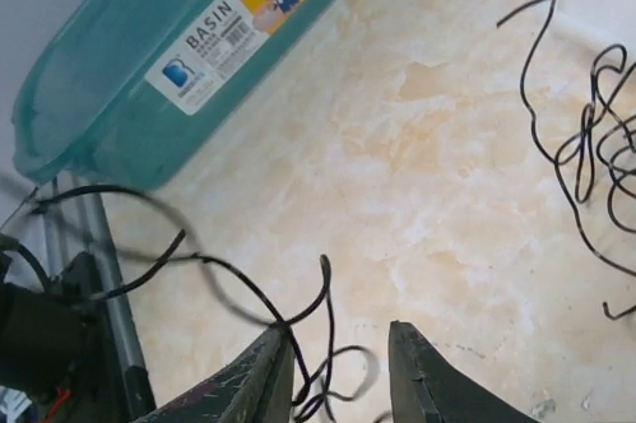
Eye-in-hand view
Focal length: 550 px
the white sticker at (223, 31) lateral offset from jaws (inches; count right as positive): -3.5
approach-axis distance from the gripper tips to the white sticker at (223, 31) (inches): 11.2
